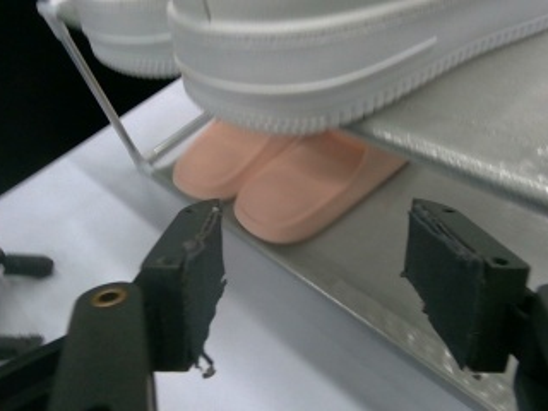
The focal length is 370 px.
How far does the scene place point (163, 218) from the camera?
0.392 m

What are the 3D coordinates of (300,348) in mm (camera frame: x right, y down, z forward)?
(20, 108, 280)

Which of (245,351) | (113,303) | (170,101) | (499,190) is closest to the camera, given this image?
(113,303)

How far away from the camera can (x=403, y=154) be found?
137mm

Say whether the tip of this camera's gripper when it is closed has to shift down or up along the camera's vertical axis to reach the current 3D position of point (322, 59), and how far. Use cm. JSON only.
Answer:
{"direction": "up", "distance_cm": 5.3}

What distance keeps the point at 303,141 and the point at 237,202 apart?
0.096 metres

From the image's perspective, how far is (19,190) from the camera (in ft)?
1.547

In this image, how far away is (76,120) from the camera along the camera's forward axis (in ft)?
3.970

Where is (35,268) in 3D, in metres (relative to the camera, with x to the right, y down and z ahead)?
(-0.228, 0.060, 0.359)

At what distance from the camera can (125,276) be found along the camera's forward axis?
0.355 metres

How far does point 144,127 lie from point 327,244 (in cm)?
31.4

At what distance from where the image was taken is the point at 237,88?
0.416 feet

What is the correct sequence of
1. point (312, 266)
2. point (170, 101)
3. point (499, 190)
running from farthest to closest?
point (170, 101), point (312, 266), point (499, 190)

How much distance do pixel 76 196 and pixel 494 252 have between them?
462mm

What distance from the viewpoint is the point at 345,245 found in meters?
0.326

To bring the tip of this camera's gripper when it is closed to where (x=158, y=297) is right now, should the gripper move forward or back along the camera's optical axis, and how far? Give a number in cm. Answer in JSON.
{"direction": "back", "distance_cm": 3.9}

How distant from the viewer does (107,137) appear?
50.6 centimetres

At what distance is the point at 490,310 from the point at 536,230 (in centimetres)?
28.8

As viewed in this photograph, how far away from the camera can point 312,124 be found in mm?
134

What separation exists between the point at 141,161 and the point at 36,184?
0.147 m

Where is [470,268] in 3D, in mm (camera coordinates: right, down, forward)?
(39, 12, 73)

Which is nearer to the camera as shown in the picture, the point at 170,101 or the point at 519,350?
the point at 519,350

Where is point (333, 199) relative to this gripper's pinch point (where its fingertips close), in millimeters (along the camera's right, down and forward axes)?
(41, -12, 219)

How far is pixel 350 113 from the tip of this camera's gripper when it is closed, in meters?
0.050

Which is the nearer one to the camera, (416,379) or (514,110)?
(514,110)

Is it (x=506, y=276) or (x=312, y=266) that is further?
(x=312, y=266)

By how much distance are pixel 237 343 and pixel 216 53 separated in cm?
23.2
